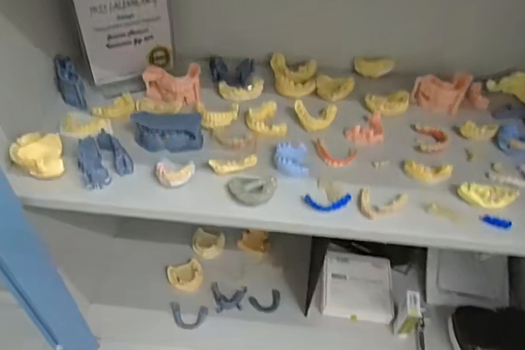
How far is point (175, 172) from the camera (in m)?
0.540
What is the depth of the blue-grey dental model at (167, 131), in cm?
59.3
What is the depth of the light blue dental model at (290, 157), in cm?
57.3
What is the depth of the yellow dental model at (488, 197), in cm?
53.5
